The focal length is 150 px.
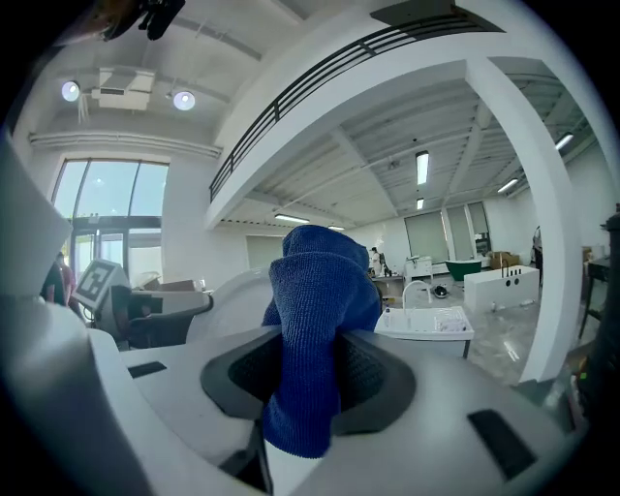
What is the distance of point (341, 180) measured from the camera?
271.1 cm

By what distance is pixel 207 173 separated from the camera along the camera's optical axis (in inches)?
139.44

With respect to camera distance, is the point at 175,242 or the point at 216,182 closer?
the point at 175,242

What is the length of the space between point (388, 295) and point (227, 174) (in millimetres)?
4790

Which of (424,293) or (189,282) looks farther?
(424,293)

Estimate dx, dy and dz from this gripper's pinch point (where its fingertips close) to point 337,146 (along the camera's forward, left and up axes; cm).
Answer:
(167.6, -38.3, 155.8)

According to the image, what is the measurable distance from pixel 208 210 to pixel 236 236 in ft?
3.821

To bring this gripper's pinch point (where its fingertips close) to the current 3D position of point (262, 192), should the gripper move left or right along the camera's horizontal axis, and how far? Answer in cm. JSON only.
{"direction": "left", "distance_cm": 98.6}

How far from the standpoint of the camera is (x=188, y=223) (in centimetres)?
312.7

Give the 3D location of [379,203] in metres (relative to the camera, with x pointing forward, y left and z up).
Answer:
(4.118, -2.092, 1.508)

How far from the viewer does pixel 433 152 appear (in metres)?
1.795

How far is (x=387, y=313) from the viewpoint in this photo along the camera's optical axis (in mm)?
932

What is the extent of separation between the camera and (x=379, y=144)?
5.755 ft

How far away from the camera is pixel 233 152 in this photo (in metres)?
2.546

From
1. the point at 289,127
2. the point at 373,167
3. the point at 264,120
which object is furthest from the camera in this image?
the point at 373,167

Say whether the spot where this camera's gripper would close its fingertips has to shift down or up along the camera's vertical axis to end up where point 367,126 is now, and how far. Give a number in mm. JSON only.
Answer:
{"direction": "up", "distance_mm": 1634}

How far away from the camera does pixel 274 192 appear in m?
2.858

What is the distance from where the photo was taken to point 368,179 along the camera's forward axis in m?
2.713

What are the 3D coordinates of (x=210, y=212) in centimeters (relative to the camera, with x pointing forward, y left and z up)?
(308.9, 244.7, 98.7)

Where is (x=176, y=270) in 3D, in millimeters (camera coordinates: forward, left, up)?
(2794, 3257, -430)

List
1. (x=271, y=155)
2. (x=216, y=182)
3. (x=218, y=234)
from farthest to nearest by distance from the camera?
(x=218, y=234), (x=216, y=182), (x=271, y=155)

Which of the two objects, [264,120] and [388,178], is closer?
[264,120]

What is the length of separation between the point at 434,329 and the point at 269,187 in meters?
3.068

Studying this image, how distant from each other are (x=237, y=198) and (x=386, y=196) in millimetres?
3386

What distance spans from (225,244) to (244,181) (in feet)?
8.518

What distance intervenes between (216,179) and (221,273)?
2.573 m

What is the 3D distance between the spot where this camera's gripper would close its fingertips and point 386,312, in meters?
1.070
